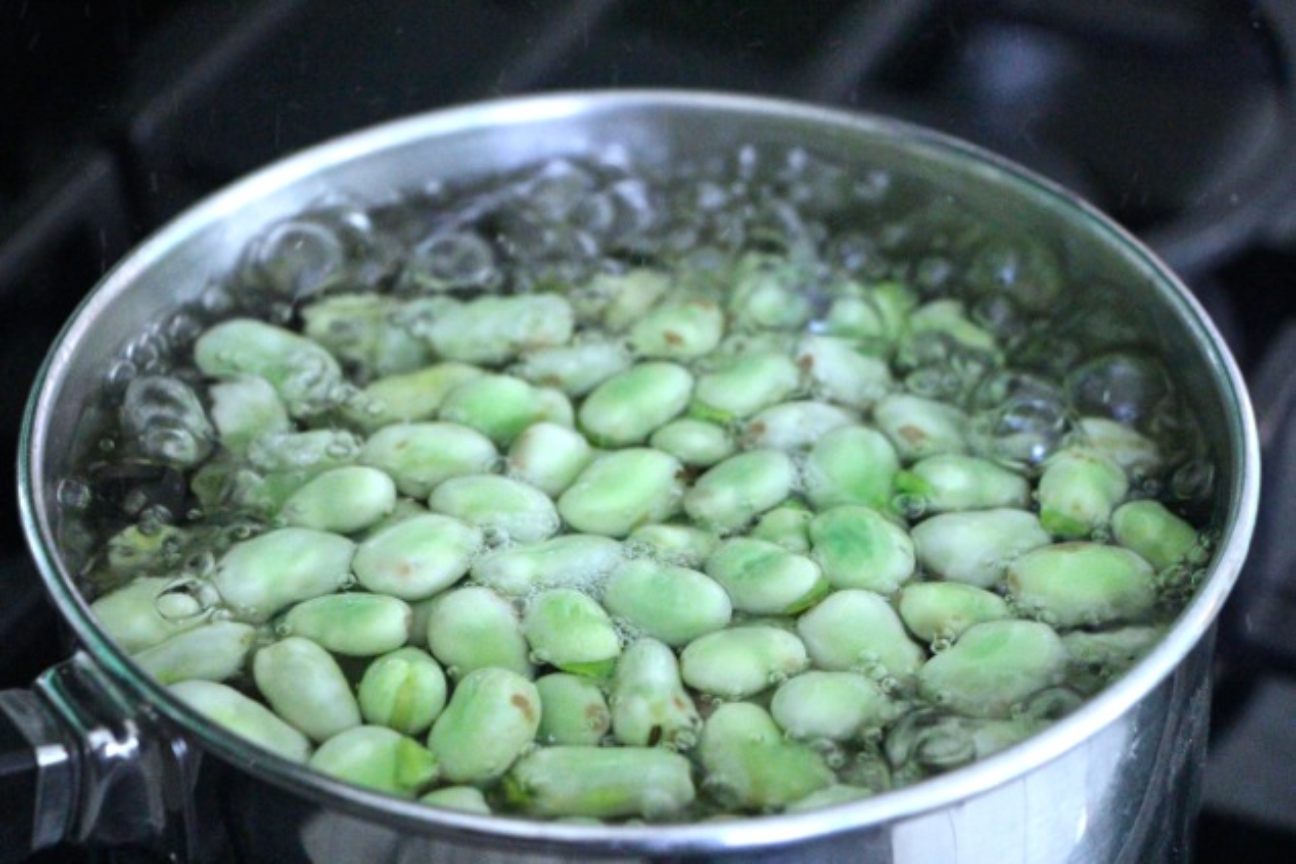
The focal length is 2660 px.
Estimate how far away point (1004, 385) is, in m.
0.470
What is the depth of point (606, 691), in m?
0.396
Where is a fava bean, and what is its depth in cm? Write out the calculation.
Location: (599, 783)
Edge pixels: (505, 783), (691, 783)
Apparent size = 691 - 505 = 186 px
Actual size ≈ 2.6 cm
Distance = focal length × actual size / apparent size = 2660 × 2.6 / 186 = 37.2 cm
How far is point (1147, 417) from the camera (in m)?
0.460
